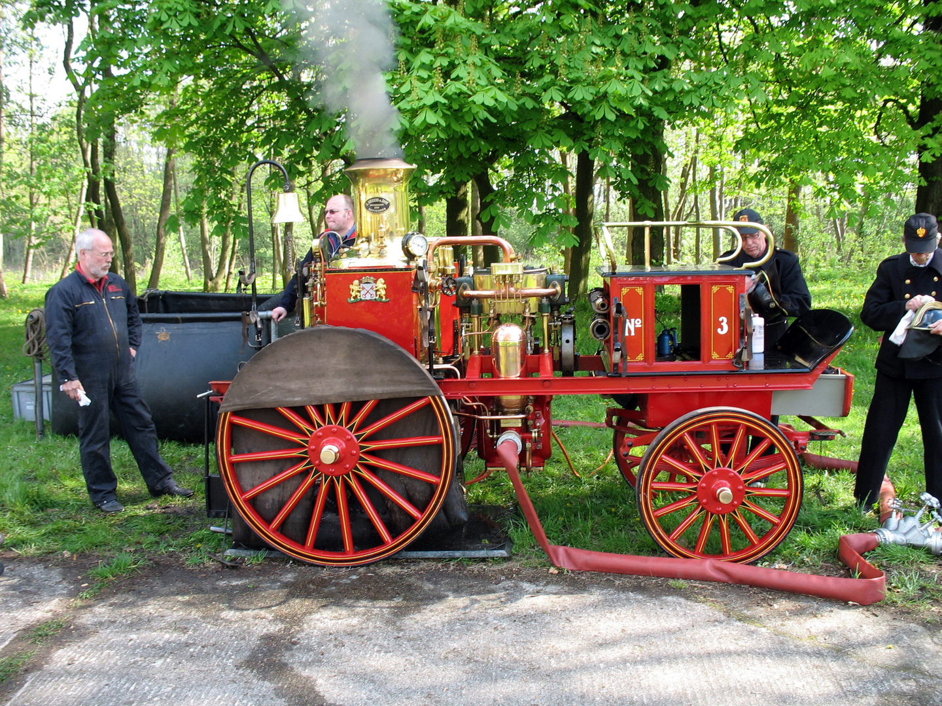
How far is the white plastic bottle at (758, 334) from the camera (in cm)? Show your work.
Edge pixels: (758, 316), (757, 353)
Physical span ≈ 19.9 cm
Span in the image = √((758 - 757)² + (353 - 316)²) = 37 px
Focal length ≈ 760 px
Depth = focal length × physical span / span in the image = 760 × 19.9 / 37 = 408.8 cm
